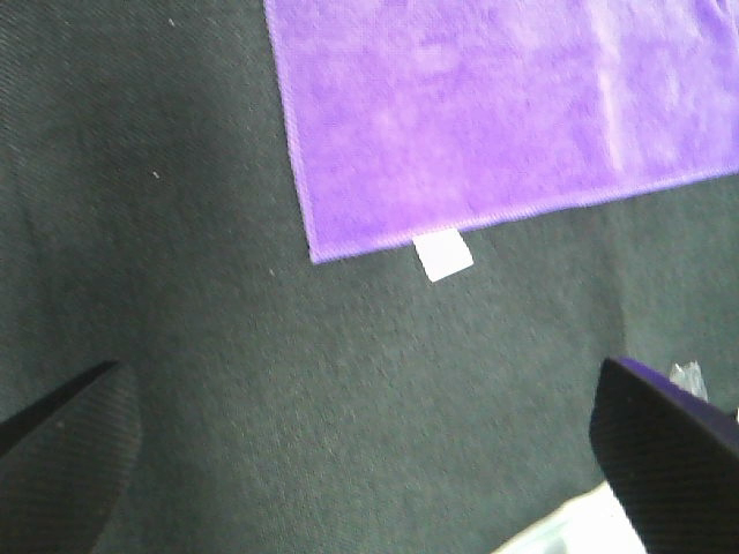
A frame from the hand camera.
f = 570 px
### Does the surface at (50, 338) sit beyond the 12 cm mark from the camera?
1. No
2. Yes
2. Yes

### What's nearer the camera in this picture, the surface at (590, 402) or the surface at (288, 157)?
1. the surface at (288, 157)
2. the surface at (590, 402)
1. the surface at (288, 157)

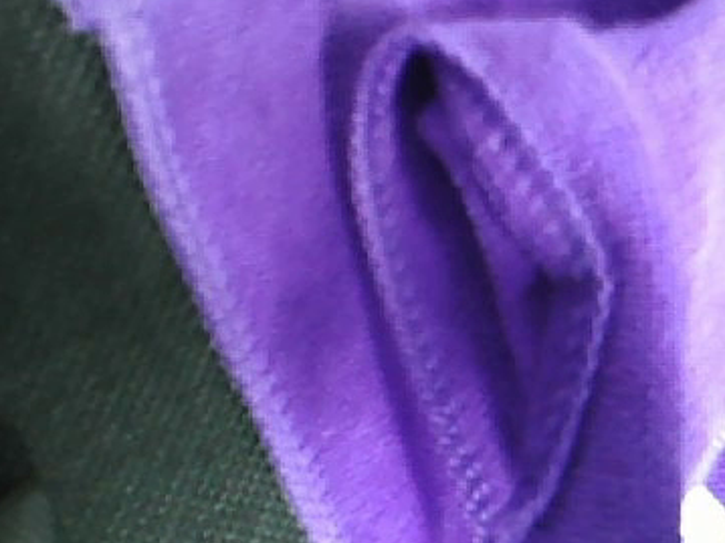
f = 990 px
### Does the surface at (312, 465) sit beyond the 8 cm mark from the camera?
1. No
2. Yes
2. Yes

